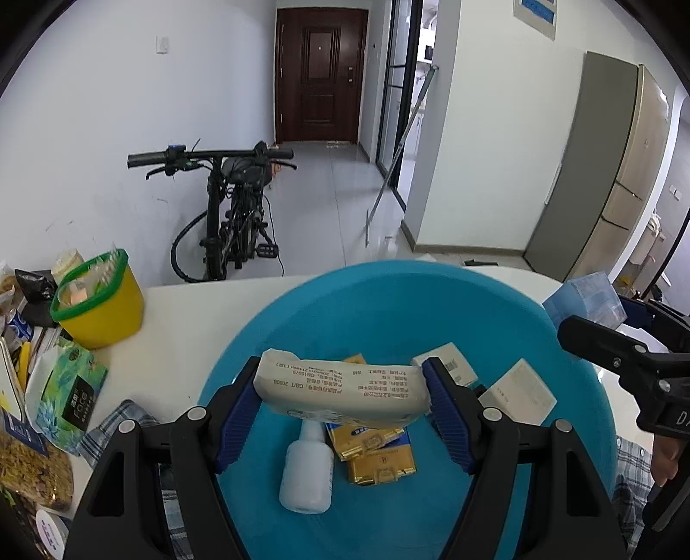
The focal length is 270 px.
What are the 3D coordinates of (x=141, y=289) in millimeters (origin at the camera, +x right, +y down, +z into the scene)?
(-330, -3, 337)

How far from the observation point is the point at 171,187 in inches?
35.52

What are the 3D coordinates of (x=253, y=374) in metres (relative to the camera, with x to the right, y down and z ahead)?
(-0.037, 0.035, 0.101)

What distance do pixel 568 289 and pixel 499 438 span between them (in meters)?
0.097

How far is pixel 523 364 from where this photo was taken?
194 millimetres

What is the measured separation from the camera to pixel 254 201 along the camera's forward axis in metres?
1.201

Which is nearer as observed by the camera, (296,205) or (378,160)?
(296,205)

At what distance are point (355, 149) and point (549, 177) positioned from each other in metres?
2.750

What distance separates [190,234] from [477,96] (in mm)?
1619

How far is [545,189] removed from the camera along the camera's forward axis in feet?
4.353

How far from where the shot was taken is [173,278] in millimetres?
978

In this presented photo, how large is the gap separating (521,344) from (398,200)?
2183 mm

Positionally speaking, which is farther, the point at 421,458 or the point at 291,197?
the point at 291,197

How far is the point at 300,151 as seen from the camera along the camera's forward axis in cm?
317.8

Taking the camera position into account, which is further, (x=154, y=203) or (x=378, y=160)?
(x=378, y=160)

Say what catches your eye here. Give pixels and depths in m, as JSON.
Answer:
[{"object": "small white bottle", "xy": [308, 474], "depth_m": 0.160}, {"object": "checked cloth", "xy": [132, 412], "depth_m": 0.184}, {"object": "blue basin", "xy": [388, 302], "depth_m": 0.261}, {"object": "bicycle", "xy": [233, 224], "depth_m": 0.962}, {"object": "white tissue pack", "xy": [341, 388], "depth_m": 0.100}]

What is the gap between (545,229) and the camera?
145.3 cm

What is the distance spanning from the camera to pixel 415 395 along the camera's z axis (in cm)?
10.0
